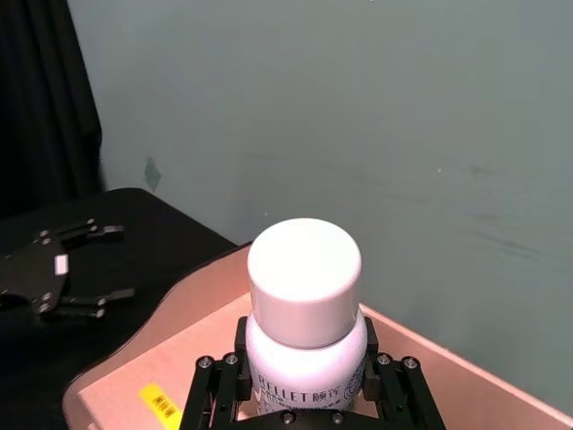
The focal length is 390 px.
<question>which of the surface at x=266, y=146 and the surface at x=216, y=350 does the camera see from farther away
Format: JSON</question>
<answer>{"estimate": "surface at x=266, y=146"}</answer>
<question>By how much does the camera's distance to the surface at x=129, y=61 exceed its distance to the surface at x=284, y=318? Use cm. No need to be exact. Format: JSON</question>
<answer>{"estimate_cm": 60}</answer>
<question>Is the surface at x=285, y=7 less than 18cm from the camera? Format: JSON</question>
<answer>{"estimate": false}</answer>
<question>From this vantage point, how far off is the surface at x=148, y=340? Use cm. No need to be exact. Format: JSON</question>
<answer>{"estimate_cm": 32}</answer>
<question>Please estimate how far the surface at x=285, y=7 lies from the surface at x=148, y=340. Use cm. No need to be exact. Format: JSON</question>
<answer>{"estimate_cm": 37}</answer>
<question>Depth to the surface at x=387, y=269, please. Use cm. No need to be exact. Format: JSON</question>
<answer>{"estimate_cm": 44}</answer>
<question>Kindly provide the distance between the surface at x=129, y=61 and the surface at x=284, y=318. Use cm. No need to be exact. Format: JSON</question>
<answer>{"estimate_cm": 74}</answer>
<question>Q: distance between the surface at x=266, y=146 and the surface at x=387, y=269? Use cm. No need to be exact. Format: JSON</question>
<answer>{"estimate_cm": 23}</answer>
